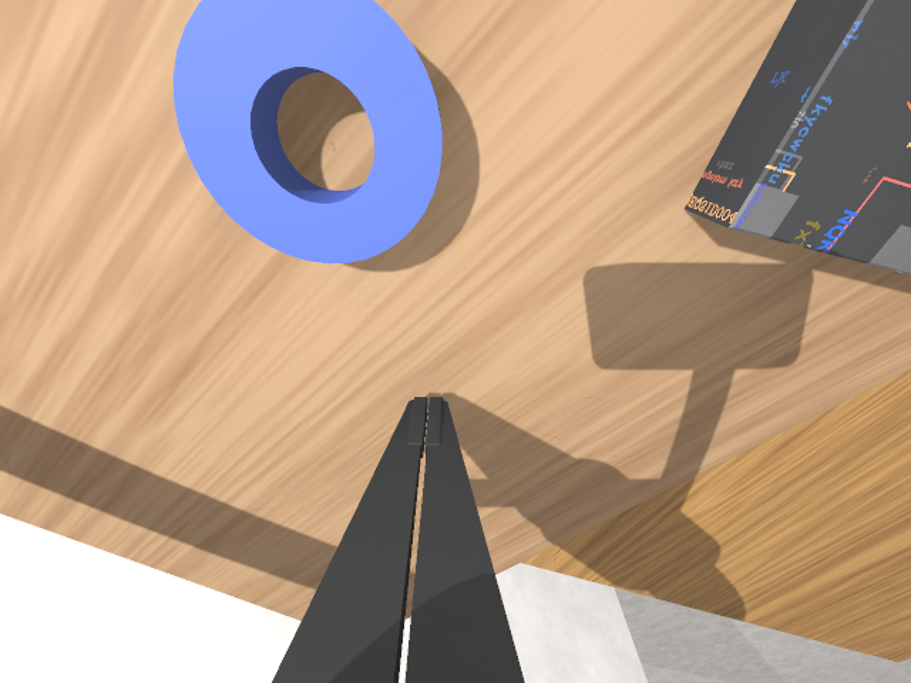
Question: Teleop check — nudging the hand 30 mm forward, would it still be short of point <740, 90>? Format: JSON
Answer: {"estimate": false}

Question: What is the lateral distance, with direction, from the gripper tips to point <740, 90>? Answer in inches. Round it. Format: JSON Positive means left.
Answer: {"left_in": -4}

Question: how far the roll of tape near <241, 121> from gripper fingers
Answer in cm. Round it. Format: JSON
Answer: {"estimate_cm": 12}

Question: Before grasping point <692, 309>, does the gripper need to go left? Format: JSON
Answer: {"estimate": false}

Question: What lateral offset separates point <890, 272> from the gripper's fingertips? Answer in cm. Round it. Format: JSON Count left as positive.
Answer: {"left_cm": -18}

